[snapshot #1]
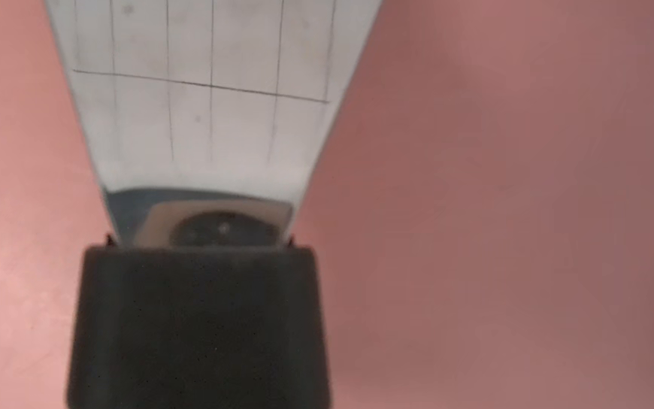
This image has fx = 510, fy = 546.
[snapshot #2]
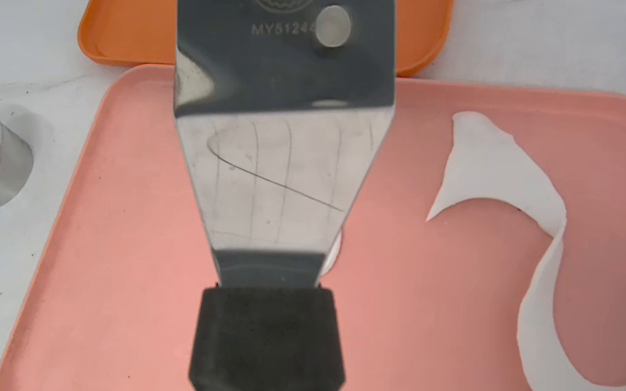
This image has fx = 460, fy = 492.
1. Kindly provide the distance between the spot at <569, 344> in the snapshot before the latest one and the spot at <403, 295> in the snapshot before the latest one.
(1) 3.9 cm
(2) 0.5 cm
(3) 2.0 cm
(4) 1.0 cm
1
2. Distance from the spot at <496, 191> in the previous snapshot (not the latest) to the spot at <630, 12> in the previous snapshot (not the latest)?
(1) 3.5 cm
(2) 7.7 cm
1
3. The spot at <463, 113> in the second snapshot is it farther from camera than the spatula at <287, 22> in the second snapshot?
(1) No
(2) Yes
2
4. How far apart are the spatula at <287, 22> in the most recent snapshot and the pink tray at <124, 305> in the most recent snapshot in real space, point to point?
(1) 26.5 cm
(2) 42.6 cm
1
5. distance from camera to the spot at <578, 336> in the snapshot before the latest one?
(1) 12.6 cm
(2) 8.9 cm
1
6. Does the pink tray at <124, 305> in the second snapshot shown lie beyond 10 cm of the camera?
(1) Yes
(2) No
1
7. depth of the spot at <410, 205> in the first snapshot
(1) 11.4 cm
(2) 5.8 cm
1
